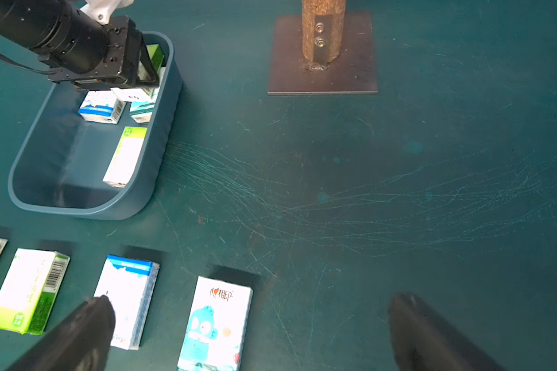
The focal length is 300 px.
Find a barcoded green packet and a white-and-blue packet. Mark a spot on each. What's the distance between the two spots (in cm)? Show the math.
Barcoded green packet: at (28, 293), depth: about 31.9 cm
White-and-blue packet: at (128, 302), depth: about 29.9 cm
Offset across the image: about 11.5 cm
Depth offset = 31.9 - 29.9 = 2.0 cm
Distance = sqrt(offset across the image^2 + depth offset^2) = sqrt(11.5^2 + 2.0^2) = 11.7 cm
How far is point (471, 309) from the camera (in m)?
0.270
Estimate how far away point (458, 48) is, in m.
0.402
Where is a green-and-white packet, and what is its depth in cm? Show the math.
Position in the image: (125, 157)
Opposite edges: (113, 186), (139, 127)
Size in pixels = sqrt((139 - 113)^2 + (186 - 127)^2) = 64 px
Real size: about 7.8 cm
Depth = focal length * real size / size in pixels = 300 * 7.8 / 64 = 36.6 cm
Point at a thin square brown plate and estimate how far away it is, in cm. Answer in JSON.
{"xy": [322, 76], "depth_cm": 41.7}
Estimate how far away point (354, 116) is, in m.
0.382
